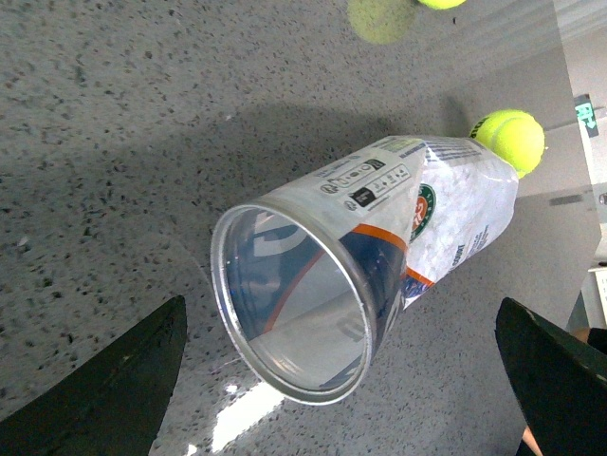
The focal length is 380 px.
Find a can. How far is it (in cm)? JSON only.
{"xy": [317, 235], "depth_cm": 11.1}
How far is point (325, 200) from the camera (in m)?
0.12
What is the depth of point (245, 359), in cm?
15.9
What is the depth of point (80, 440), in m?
0.06
